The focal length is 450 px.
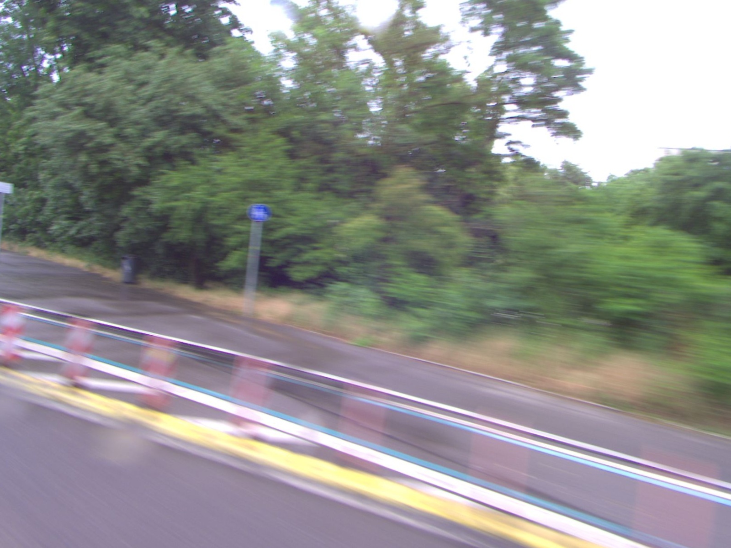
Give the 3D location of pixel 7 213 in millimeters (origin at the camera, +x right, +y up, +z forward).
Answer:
(-21858, 3548, 29200)

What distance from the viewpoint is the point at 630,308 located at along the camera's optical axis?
6816mm

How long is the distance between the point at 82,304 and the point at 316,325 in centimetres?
538

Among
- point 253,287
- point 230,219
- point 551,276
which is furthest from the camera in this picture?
point 253,287

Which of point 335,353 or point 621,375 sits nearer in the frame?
point 621,375

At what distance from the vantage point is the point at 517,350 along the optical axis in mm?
7481

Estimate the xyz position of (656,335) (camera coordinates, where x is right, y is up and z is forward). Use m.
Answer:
(4.61, -0.94, 6.84)

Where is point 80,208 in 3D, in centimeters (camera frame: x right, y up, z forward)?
(-1171, 260, 1943)

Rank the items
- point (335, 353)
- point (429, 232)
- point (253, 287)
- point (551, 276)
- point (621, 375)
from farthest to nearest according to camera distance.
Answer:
point (253, 287) → point (429, 232) → point (335, 353) → point (551, 276) → point (621, 375)

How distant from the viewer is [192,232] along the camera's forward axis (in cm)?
1343

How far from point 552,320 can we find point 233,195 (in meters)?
8.23

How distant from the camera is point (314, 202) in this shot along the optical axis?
11.7 meters

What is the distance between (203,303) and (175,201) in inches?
121

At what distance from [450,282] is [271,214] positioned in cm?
506

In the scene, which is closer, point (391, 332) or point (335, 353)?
point (335, 353)

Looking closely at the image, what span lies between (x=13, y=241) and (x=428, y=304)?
37.2m

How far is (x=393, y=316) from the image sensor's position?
33.8 feet

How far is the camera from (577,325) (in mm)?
7448

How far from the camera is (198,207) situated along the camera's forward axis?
40.5 feet

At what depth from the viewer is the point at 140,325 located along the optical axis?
8934 mm

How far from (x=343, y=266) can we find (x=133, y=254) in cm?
1145

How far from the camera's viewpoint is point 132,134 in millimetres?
13610

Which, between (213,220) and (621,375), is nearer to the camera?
(621,375)
